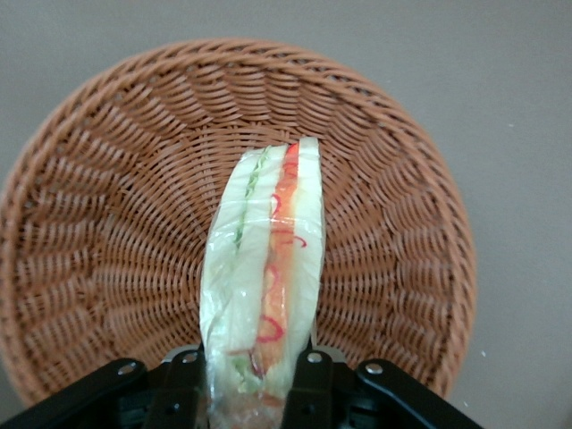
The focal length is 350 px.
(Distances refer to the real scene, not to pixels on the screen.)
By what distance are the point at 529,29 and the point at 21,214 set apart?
356 mm

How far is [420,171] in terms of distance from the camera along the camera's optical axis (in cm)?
20.0

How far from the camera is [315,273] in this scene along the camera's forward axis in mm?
143

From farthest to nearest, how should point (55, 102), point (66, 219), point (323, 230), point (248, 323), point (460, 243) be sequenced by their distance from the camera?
1. point (55, 102)
2. point (66, 219)
3. point (460, 243)
4. point (323, 230)
5. point (248, 323)

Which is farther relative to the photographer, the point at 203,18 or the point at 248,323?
the point at 203,18

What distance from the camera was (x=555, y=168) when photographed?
25.1 centimetres

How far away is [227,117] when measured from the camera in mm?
234

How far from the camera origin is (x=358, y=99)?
196mm

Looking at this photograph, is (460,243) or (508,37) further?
(508,37)

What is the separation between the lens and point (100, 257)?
0.251m

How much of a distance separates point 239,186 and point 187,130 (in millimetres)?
96

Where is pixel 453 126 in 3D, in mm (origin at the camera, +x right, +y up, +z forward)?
(119, 67, 249)

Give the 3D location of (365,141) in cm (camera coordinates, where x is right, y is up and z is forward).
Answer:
(4.8, 4.8, 21.7)

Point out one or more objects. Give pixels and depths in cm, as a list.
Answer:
- sandwich (267,260): 14.4 cm

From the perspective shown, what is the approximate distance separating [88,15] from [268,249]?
0.755 feet

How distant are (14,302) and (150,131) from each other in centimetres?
13.5

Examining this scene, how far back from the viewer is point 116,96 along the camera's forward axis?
0.203 meters

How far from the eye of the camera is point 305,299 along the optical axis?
13.8 cm
